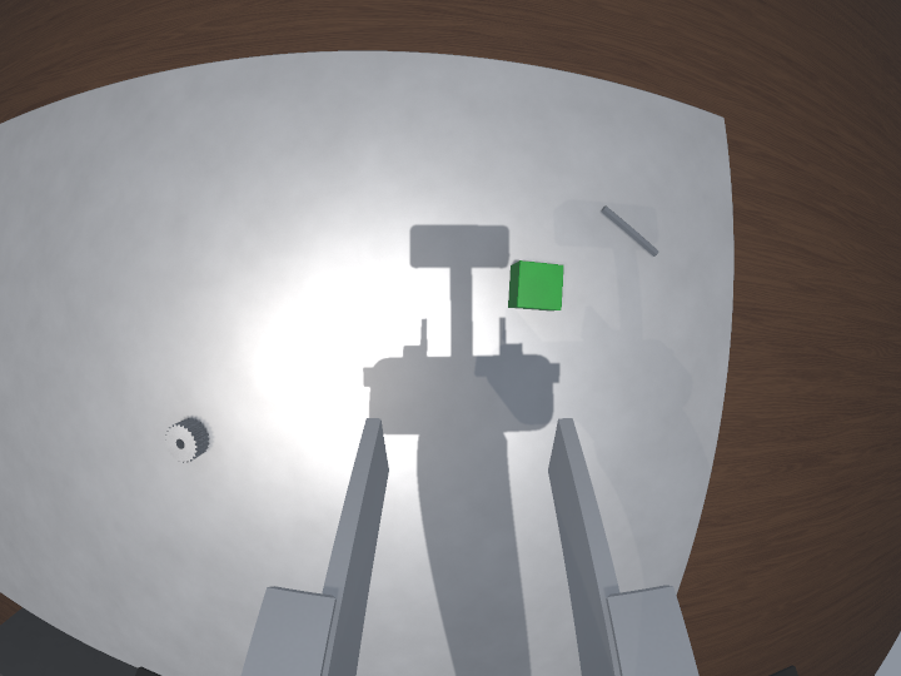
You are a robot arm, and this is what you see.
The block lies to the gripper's right.
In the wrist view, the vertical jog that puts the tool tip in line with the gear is 12.4 cm down.
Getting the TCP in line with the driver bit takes 13.4 cm to the right and 0.4 cm up.
